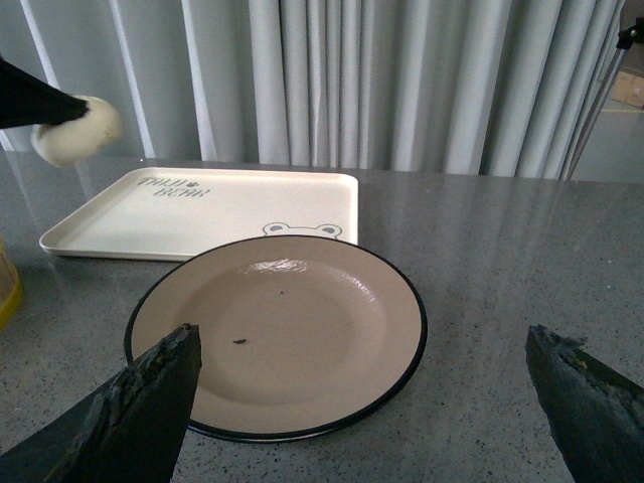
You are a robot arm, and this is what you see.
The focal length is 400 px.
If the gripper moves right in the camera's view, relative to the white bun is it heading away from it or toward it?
away from it
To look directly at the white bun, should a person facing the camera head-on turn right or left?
right
